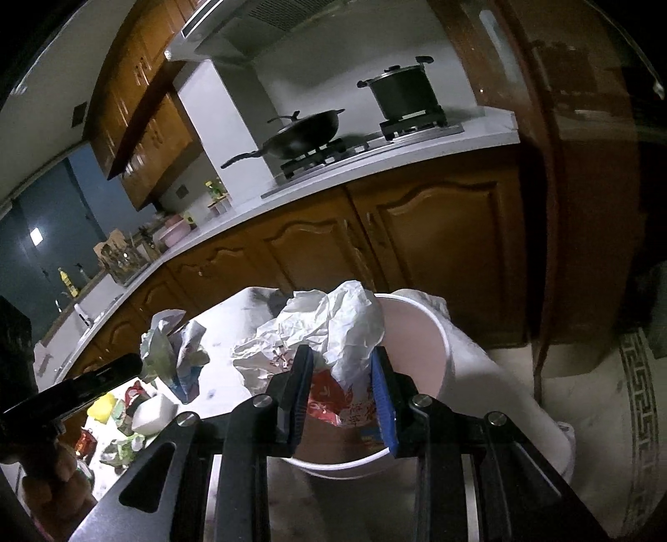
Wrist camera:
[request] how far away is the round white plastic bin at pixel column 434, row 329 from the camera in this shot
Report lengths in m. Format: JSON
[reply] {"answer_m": 0.228}
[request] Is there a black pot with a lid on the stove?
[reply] Yes, there is.
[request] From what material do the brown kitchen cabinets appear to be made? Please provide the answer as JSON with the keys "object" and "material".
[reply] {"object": "kitchen cabinets", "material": "wood"}
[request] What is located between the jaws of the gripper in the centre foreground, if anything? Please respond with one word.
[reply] Wrapper
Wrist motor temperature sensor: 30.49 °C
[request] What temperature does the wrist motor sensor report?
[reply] 30.49 °C
